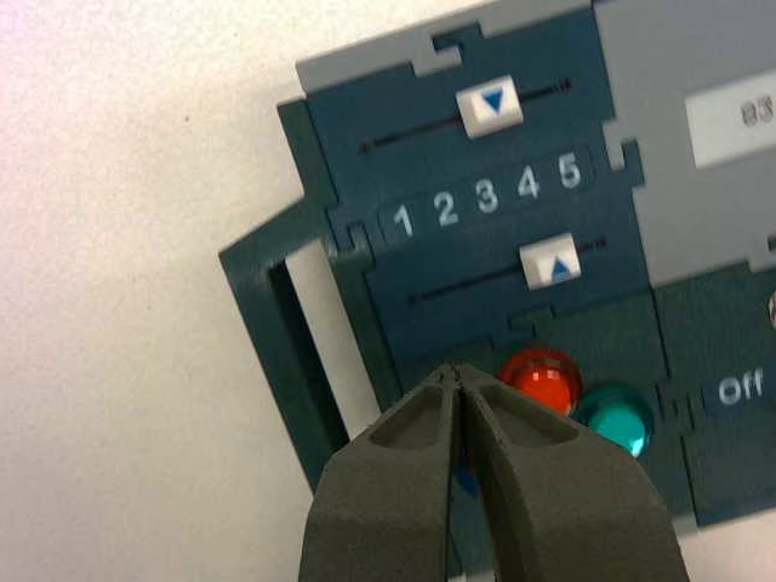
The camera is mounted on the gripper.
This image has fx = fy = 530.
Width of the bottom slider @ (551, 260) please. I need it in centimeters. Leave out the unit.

1.9

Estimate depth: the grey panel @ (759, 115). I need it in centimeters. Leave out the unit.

18.2

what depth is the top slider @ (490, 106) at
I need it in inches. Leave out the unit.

6.4

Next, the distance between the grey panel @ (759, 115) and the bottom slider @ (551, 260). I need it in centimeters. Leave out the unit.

8.9

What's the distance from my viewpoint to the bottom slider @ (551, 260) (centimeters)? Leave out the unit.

18.2

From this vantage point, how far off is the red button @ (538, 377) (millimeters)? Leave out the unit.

192

